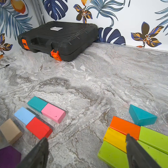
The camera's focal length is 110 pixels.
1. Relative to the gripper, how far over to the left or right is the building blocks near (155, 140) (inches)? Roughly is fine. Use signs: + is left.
-5
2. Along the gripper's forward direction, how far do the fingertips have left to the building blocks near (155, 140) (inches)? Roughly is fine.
3
